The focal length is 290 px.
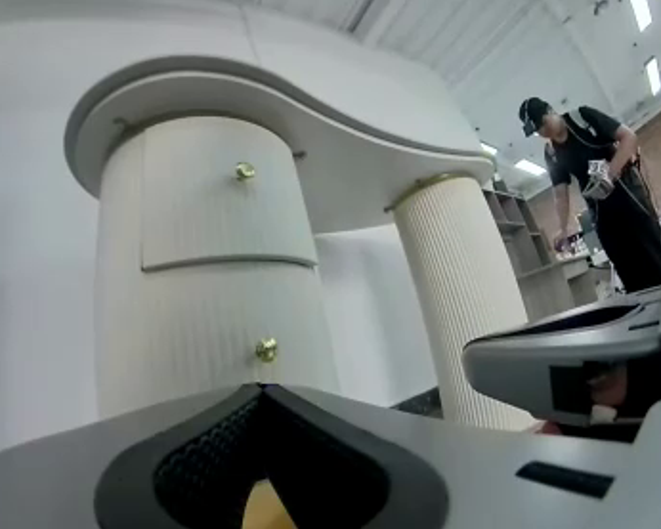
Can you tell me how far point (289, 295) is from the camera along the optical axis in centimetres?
35.9

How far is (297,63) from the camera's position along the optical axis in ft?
4.78

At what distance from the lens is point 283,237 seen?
0.37 meters

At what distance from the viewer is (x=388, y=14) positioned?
1764 millimetres

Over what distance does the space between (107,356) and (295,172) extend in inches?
15.53

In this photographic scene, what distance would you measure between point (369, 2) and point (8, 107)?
247.8 cm

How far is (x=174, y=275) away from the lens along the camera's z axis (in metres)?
0.29

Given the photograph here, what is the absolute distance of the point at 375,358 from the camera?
104.0cm

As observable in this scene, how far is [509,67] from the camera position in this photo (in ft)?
9.09

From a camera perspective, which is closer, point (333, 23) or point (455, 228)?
point (455, 228)

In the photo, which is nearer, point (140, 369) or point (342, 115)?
point (140, 369)

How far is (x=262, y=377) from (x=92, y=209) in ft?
2.65

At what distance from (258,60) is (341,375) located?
1577mm

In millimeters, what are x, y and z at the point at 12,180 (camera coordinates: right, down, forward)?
(-1002, -260, 546)

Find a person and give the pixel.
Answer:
(598, 180)

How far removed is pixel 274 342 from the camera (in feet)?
1.01

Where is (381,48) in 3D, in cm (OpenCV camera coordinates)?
(52.9, -186.2, 218.1)
